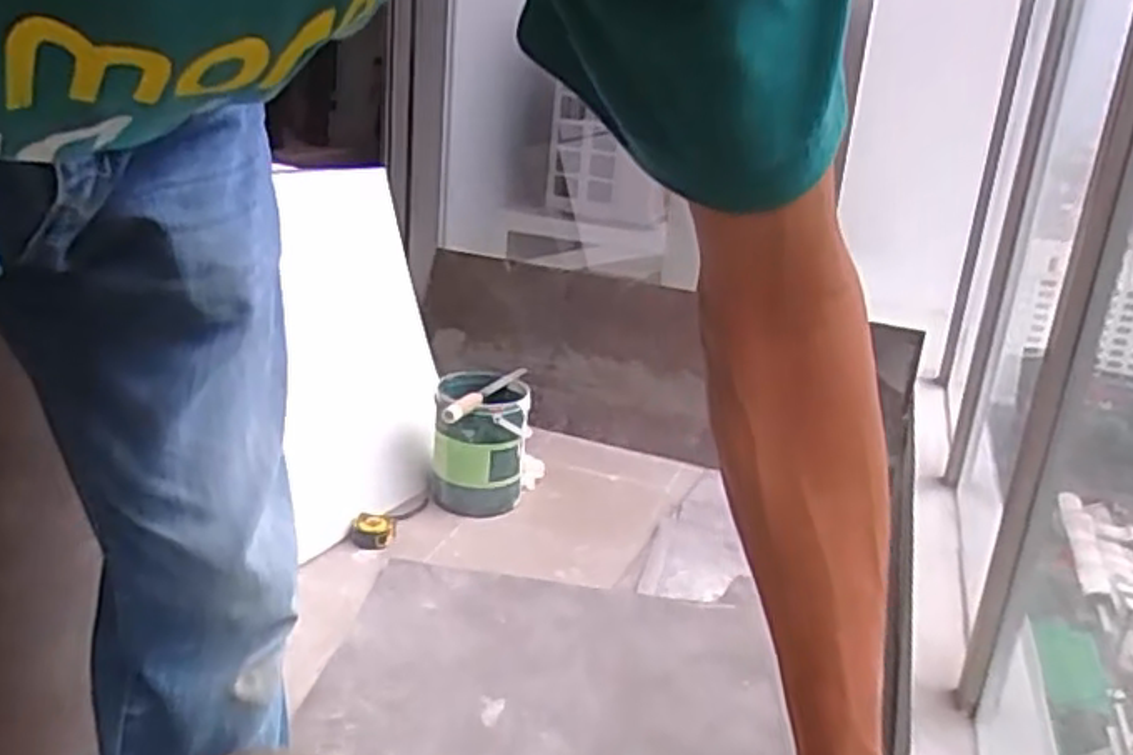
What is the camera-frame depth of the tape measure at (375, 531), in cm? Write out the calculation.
Edge pixels: (349, 530), (395, 530)
Real size across the view: about 7.2 cm
Apparent size = 395 - 349 = 46 px
Focal length: about 960 px
Depth = focal length * real size / apparent size = 960 * 7.2 / 46 = 150.3 cm
